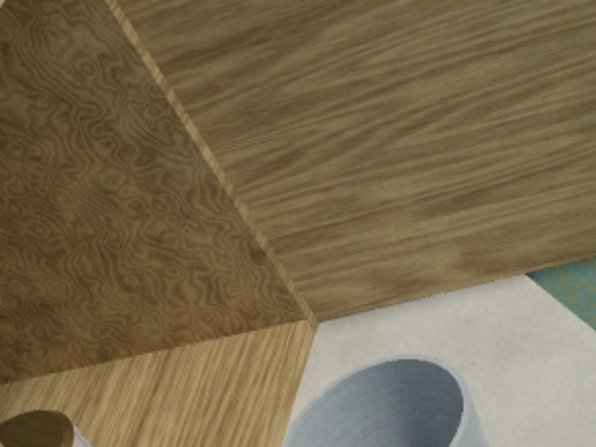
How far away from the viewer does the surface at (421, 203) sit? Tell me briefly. 74.0 cm from the camera.
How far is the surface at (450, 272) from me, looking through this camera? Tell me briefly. It's about 76.8 cm away.
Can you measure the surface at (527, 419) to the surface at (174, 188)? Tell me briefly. 23.6 cm or so.
